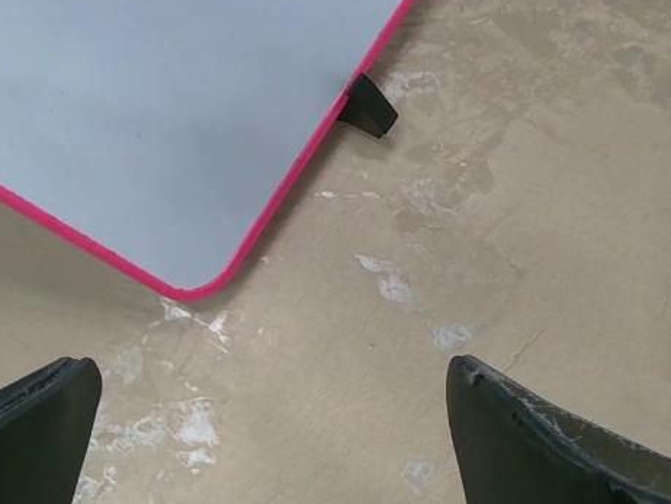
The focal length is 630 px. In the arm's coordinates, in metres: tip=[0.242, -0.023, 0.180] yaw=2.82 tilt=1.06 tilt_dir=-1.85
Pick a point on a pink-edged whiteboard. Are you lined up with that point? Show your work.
Pink-edged whiteboard: pixel (109, 57)
Going straight down, the gripper lands at: (307, 391)
Error right in the image: about -0.074 m
Error up in the image: about 0.127 m
Image right, in the arm's axes = (cos(yaw), sin(yaw)) = (cos(2.82), sin(2.82)) = (-0.949, 0.316)
Image up, in the arm's axes = (-sin(yaw), cos(yaw)) = (-0.316, -0.949)
Move = error right * image right + error up * image up = -0.074 * (-0.949, 0.316) + 0.127 * (-0.316, -0.949) = (0.030, -0.144) m
New position = tip + move = (0.242, -0.023) + (0.030, -0.144) = (0.272, -0.167) m
Length of the move = sqrt(0.030^2 + (-0.144)^2) = 0.147 m
Lined up (within 0.02 m)? 0.147 >= 0.02, so no
